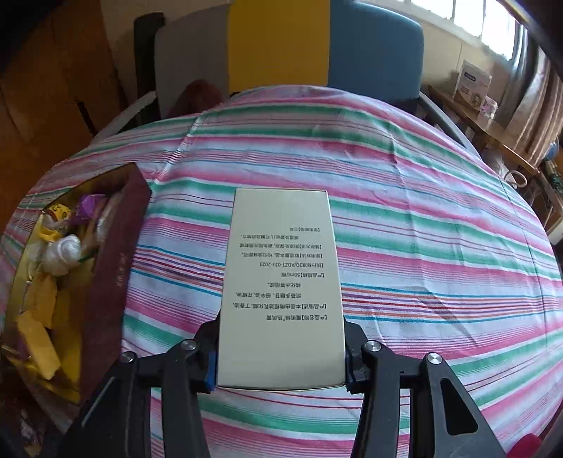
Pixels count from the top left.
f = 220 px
Suppose the fingers open to 1 inch. Is the pale rectangular carton @ 282,282 narrow enough to slip between them?
[1] Yes [2] No
Answer: [2] No
Taking the pale rectangular carton @ 282,282 as the fixed target, in which direction, right or left, must the box @ 116,264 travel within the frame?
[1] right [2] left
Answer: [1] right
The pale rectangular carton @ 282,282 stays put; to reach it, must the box @ 116,264 move farther from the camera or closer to it?
[1] farther [2] closer
Answer: [2] closer
